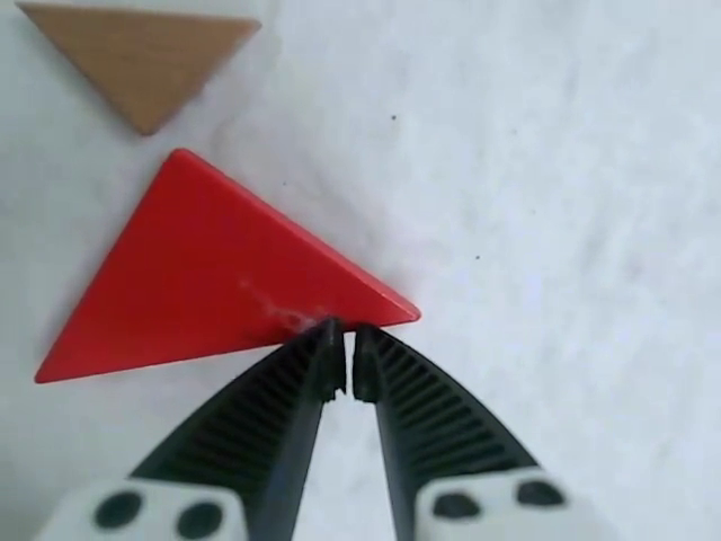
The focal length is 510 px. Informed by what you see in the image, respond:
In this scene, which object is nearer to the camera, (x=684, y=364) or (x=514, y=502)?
(x=514, y=502)

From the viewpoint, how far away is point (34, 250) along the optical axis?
13.1 centimetres

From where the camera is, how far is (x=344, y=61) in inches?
4.86

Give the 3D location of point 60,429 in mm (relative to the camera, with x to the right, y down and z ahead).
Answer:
(-81, 46, 142)

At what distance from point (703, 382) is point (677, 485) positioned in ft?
0.111

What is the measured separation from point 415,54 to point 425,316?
0.067m

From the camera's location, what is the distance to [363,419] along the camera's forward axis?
0.143 m

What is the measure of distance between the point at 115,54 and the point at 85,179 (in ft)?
0.103

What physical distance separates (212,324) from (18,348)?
0.171 ft

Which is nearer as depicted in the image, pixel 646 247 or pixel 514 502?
pixel 514 502

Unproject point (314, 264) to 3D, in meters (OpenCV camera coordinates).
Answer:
(-0.010, 0.000, 0.132)

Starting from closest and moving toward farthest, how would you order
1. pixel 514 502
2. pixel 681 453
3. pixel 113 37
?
1. pixel 514 502
2. pixel 113 37
3. pixel 681 453

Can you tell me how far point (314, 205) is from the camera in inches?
5.20

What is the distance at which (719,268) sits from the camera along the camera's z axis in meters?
0.140

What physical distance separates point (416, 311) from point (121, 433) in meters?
0.089

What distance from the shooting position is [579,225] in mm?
135

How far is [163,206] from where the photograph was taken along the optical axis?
0.418 ft

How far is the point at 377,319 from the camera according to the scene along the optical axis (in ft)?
0.444

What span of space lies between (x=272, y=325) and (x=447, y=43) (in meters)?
0.083

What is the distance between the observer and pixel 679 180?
0.440 feet

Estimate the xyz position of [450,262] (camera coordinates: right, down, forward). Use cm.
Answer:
(2.5, 0.0, 13.5)

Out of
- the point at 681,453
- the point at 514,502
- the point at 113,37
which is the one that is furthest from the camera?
the point at 681,453
